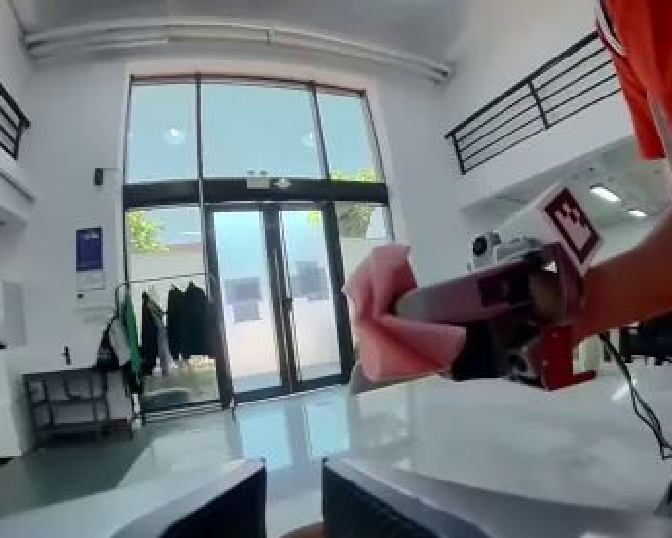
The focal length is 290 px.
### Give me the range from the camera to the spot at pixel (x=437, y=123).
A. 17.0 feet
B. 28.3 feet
A. 17.0 feet

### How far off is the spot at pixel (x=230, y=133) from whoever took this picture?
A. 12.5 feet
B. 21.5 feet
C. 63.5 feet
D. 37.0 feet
A. 12.5 feet

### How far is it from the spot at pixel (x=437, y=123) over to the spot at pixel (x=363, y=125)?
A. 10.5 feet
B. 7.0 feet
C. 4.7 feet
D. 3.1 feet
C. 4.7 feet

